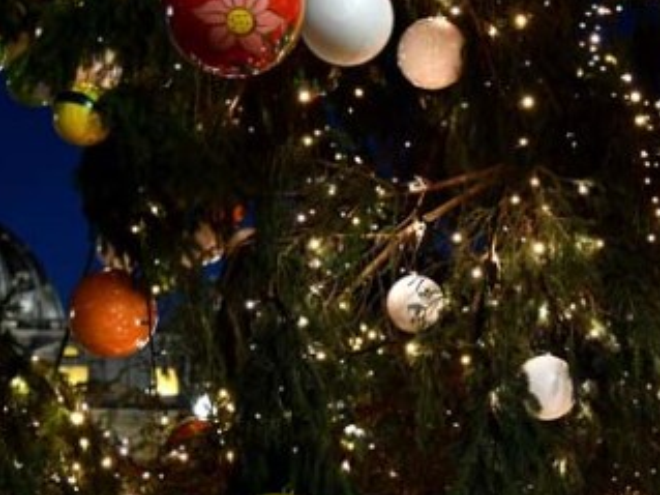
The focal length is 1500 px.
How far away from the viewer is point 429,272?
196 inches

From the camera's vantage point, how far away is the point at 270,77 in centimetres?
412

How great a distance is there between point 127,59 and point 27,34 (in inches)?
24.5

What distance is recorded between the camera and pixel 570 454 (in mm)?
4283

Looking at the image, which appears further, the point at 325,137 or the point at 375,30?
the point at 325,137

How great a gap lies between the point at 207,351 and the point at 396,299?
1.06 m

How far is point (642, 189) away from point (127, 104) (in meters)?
2.16

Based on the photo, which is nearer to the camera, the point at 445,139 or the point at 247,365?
the point at 247,365

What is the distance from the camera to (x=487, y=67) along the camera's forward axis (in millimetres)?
4575

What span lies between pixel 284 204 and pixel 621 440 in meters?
1.20

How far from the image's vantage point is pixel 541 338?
4.43 m

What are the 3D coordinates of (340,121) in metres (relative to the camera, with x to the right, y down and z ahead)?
(0.04, -0.43, 5.17)

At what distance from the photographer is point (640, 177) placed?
4924mm

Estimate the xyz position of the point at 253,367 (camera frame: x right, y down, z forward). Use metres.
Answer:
(-0.18, 0.28, 3.52)

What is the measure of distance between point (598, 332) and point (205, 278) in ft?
4.08

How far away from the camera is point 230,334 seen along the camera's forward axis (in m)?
3.88

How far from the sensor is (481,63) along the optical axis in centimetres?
459

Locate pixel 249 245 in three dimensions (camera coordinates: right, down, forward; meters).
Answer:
(-0.20, 0.00, 3.82)

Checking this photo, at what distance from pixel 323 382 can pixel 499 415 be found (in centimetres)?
63

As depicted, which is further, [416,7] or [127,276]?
[416,7]

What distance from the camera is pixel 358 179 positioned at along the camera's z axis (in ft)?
15.9
